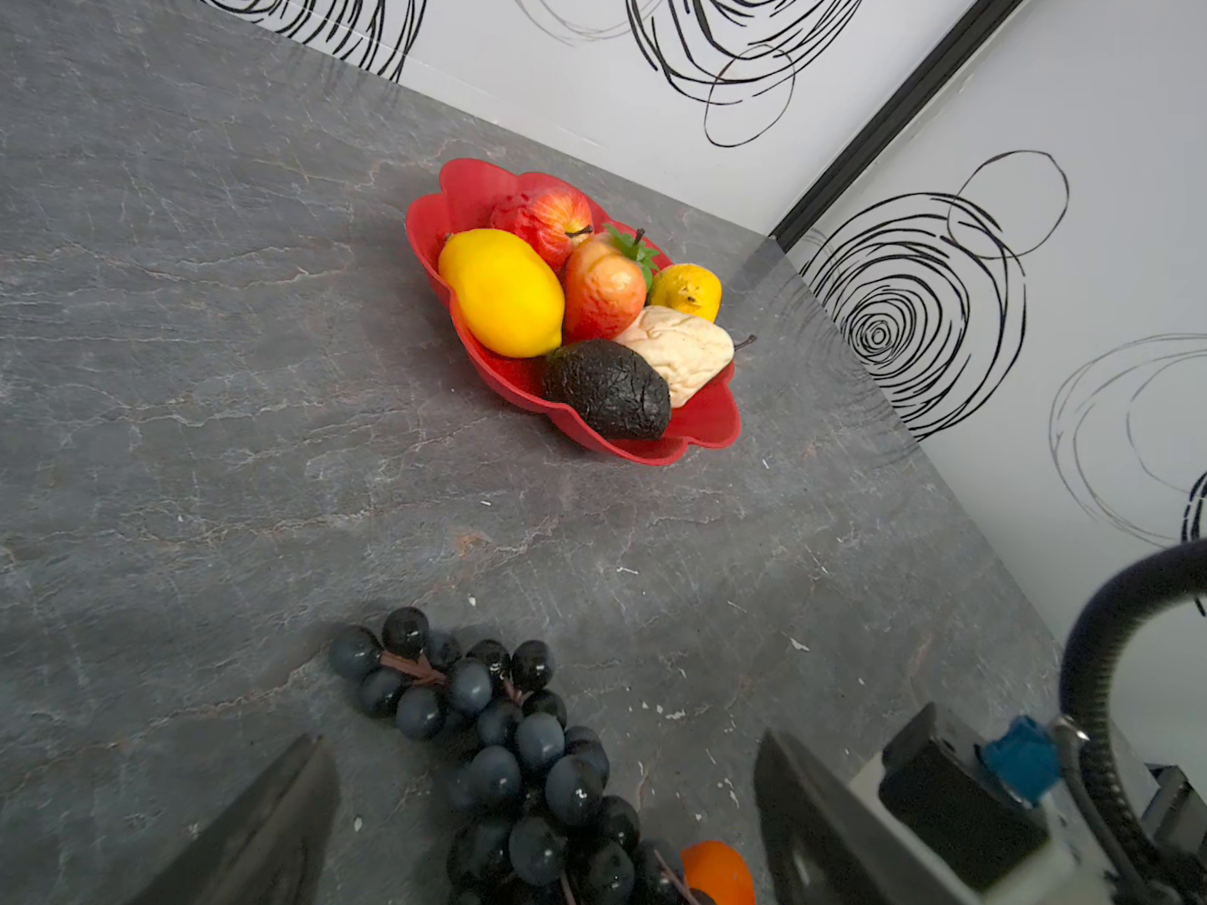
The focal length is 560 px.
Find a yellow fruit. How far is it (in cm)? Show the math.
Location: (506, 284)
Edge pixels: (462, 314), (550, 268)
Apparent span = √((550 − 462)² + (314 − 268)²) = 99 px
True span ≈ 5.9 cm
Depth = focal length × true span ÷ apparent span = 560 × 5.9 ÷ 99 = 33.4 cm
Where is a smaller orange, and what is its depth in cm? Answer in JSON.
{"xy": [717, 872], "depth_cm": 22.2}
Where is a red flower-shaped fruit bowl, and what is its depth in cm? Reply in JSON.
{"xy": [433, 214], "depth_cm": 34.3}
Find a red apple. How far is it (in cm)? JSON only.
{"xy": [545, 217], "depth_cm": 36.0}
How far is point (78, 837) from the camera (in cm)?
16.1
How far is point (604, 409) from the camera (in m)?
0.329
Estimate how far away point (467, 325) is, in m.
0.323
